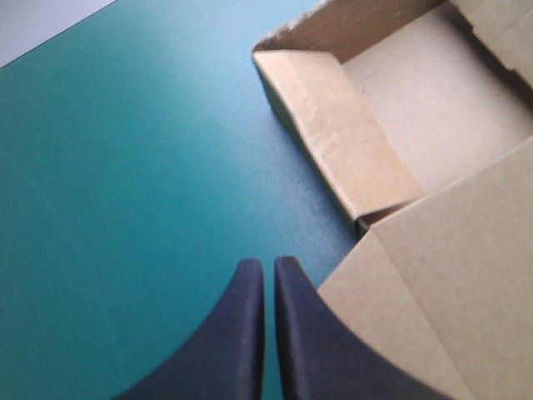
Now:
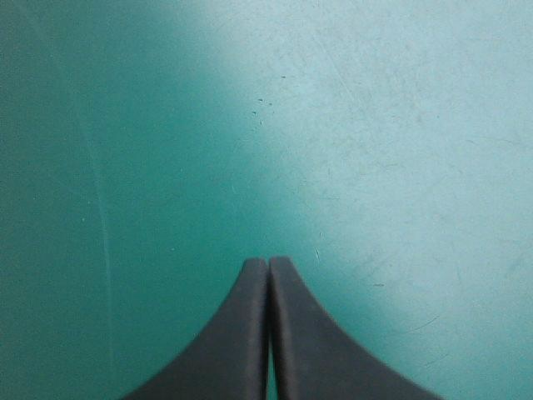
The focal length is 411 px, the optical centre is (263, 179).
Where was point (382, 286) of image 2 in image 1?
out of view
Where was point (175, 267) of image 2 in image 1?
out of view
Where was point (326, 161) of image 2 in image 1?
hidden
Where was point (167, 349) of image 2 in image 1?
out of view
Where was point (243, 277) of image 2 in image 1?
on the gripper
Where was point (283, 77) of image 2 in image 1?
hidden
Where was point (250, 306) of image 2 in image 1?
on the gripper
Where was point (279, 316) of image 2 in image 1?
on the gripper
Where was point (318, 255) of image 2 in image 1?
out of view
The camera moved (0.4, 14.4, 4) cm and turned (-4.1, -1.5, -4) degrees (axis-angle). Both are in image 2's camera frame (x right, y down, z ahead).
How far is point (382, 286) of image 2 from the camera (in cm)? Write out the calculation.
Match in image 1: out of view, so can't triangulate
Depth ~ 30.5 cm
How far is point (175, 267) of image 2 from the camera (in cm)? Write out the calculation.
Match in image 1: out of view, so can't triangulate
Depth ~ 34.1 cm
